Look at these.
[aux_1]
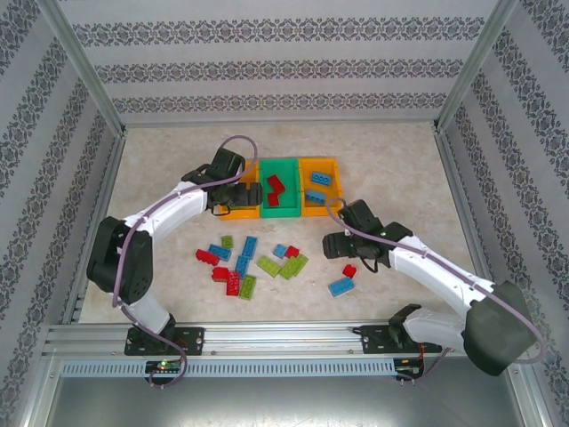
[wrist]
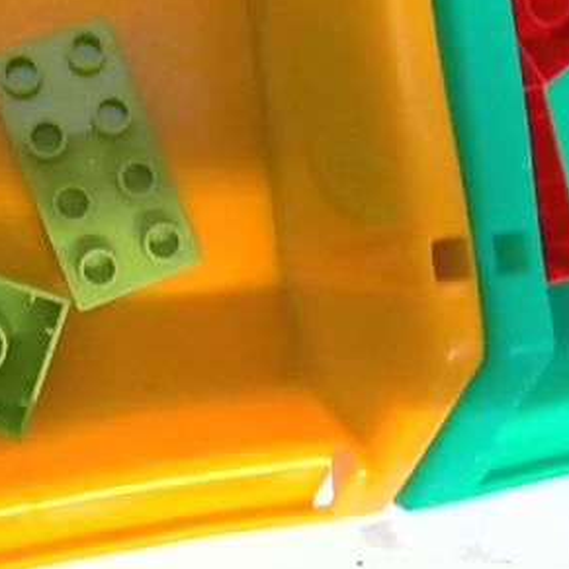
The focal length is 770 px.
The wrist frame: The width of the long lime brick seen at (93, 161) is 31 millimetres.
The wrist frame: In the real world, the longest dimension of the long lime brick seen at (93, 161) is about 63 millimetres.
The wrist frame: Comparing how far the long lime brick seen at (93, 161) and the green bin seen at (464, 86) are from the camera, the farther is the long lime brick.
